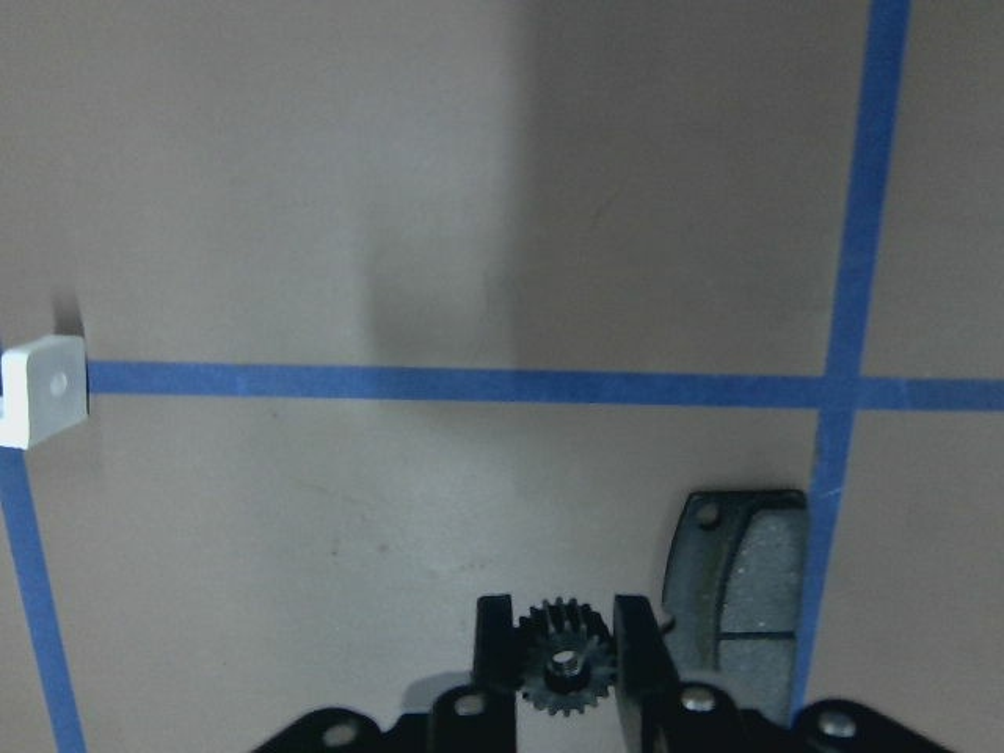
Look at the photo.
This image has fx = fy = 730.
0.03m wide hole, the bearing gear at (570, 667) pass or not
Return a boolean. true
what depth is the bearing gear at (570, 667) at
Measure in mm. 136
